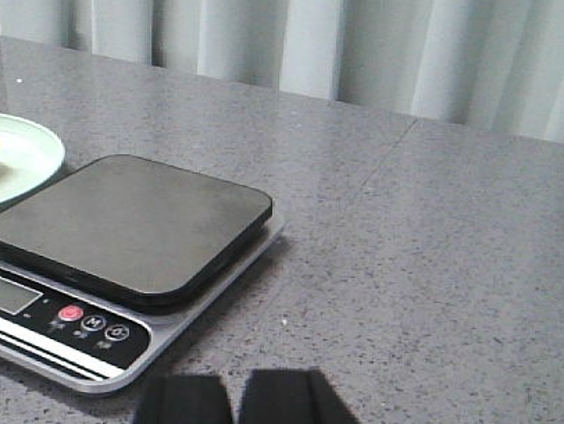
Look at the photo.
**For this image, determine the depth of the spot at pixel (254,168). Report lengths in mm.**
Approx. 574 millimeters

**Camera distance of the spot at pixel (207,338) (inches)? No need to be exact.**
Approx. 15 inches

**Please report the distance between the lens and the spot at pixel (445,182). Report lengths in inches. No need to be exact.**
Approx. 23 inches

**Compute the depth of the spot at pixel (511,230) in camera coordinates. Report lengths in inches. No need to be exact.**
Approx. 20 inches

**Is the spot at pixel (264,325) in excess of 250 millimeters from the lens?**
Yes

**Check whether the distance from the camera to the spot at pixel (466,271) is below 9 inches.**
No

